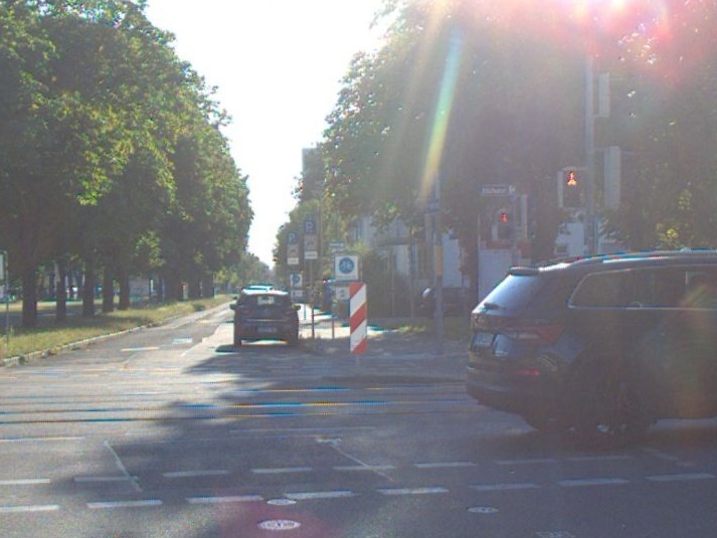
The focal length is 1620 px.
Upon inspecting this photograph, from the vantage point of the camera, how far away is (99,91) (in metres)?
45.3

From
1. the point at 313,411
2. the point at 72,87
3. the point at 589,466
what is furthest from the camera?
the point at 72,87

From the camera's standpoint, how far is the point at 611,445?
565 inches

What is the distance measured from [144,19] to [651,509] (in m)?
41.4

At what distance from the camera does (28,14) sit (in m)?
47.2

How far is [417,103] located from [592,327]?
31.0 meters

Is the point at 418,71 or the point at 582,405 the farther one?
the point at 418,71

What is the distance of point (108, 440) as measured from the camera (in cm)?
1553

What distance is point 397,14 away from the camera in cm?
4915

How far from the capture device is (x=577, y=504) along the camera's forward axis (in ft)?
36.5

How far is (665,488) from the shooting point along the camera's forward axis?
11812 mm

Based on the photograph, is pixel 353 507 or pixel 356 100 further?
pixel 356 100

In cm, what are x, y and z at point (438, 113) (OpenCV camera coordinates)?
(213, -393, 4314)

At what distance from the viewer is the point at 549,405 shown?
14332 millimetres

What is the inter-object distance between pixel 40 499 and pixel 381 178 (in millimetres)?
36554

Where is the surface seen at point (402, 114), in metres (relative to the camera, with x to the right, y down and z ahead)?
(1.26, -4.20, 46.38)

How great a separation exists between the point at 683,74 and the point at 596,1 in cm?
265

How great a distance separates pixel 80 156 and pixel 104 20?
9.21m

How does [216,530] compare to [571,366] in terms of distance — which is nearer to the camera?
[216,530]

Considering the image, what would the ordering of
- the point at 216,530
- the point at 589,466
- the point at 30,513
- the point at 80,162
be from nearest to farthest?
1. the point at 216,530
2. the point at 30,513
3. the point at 589,466
4. the point at 80,162

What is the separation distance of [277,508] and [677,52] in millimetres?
23697

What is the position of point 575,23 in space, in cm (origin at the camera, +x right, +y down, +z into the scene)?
(462, -498, 3468)

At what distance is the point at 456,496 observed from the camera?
454 inches
